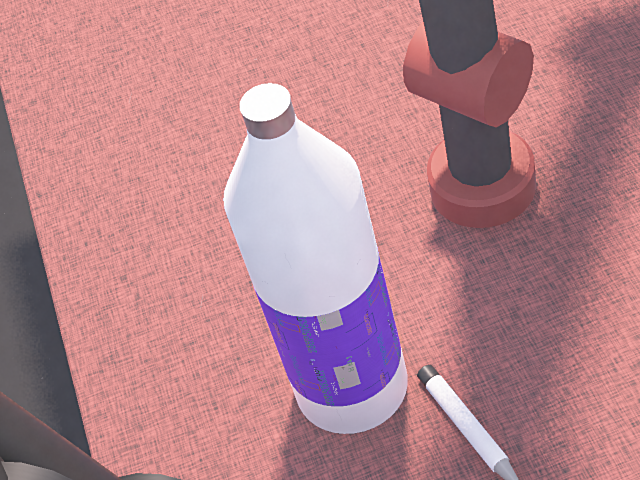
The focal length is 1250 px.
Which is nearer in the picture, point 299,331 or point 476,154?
point 299,331

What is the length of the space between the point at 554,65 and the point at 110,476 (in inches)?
25.29

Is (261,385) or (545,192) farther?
(545,192)

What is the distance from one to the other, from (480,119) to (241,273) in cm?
25.1

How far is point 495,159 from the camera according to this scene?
100.0cm

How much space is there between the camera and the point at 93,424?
3.237 ft

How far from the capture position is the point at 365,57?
46.84 inches

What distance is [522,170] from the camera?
102.2 centimetres

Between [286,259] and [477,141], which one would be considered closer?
[286,259]

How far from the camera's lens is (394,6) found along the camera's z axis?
122.7 centimetres

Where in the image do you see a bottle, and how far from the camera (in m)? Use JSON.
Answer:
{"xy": [315, 266], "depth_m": 0.780}

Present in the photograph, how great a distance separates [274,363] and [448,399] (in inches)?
5.83

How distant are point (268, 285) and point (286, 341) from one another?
0.067 meters

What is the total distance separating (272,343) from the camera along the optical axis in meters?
1.004

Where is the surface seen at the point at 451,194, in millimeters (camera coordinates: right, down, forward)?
(107, -37, 1020)

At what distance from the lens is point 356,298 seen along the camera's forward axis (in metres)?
0.822

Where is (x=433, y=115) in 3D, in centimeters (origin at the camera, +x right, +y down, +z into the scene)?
(10.2, -11.2, 112.7)

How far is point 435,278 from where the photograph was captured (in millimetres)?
1014
